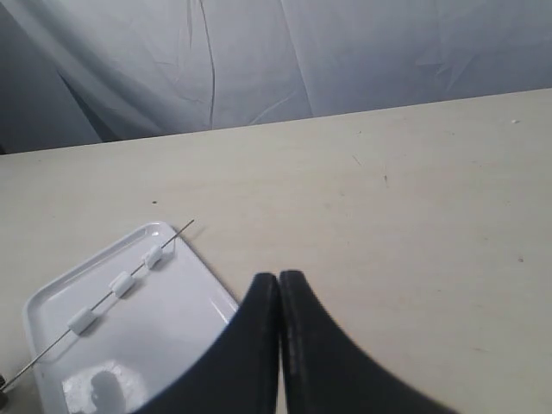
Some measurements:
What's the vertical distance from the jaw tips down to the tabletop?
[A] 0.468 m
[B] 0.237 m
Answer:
[B]
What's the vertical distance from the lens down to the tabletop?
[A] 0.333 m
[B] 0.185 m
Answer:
[A]
